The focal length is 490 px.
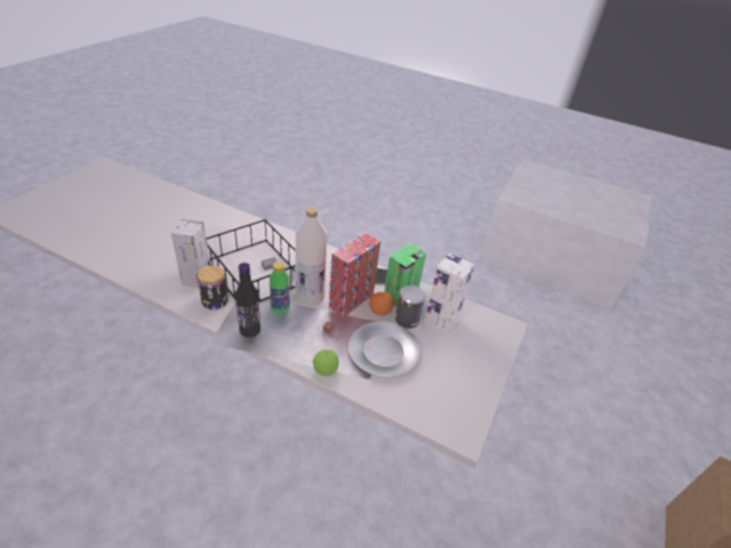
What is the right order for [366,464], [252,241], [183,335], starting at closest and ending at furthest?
[252,241] → [366,464] → [183,335]

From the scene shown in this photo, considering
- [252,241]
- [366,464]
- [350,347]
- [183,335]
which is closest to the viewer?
[350,347]

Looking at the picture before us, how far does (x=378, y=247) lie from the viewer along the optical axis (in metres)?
1.392

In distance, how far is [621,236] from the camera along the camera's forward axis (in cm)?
245.0

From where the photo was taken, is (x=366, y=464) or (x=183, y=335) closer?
(x=366, y=464)

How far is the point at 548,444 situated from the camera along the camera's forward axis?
2.015 m

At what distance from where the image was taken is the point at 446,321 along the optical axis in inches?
54.91

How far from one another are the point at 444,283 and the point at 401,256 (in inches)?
6.34

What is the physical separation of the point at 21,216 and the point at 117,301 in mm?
818

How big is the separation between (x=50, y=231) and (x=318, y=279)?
3.092 feet

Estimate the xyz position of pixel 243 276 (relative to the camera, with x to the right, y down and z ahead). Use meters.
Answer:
(-0.303, 0.007, 1.221)

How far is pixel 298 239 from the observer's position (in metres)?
1.317

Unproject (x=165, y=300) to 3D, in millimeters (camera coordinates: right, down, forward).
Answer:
(-582, 78, 1423)

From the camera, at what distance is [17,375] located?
2045 millimetres

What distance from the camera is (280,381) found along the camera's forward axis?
213.5cm

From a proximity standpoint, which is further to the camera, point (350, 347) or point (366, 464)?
point (366, 464)

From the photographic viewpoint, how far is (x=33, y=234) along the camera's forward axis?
5.239 feet

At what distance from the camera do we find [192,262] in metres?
1.409

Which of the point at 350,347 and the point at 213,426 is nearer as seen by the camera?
the point at 350,347

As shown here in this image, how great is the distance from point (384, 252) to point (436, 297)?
1.544 m

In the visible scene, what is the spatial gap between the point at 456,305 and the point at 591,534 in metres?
1.091

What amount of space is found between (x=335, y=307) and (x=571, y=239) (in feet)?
5.391

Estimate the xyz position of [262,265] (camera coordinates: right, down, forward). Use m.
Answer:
(-0.331, -0.027, 1.569)
